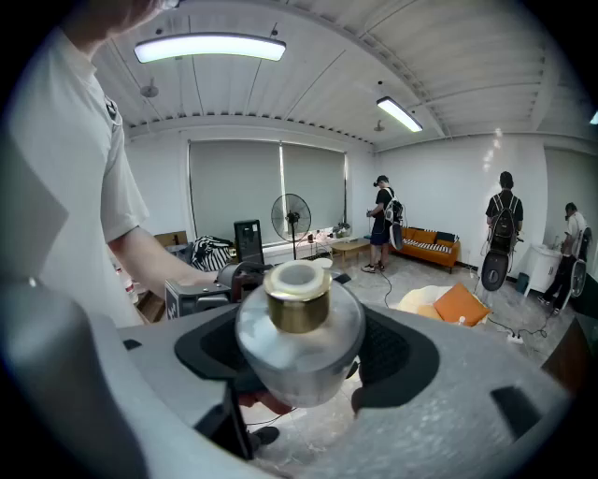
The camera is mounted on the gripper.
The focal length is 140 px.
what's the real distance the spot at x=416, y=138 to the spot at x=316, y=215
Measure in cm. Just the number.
313
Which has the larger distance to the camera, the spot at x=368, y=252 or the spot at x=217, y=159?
spot at x=368, y=252
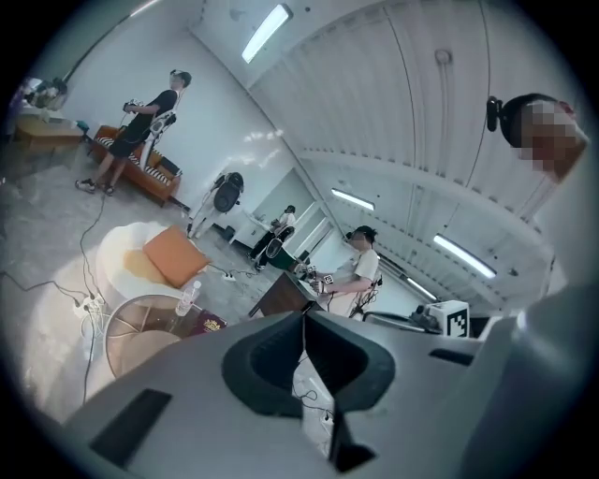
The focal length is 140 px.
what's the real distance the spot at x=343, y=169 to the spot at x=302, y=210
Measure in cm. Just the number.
207
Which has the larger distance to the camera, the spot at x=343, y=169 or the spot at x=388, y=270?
spot at x=388, y=270
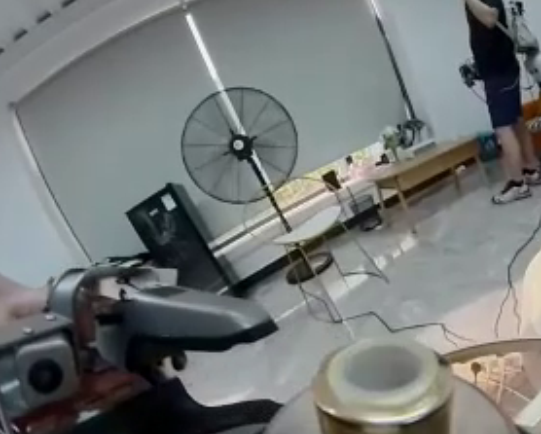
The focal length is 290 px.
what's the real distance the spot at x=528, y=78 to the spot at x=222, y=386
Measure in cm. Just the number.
391
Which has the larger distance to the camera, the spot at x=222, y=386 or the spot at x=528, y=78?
spot at x=528, y=78
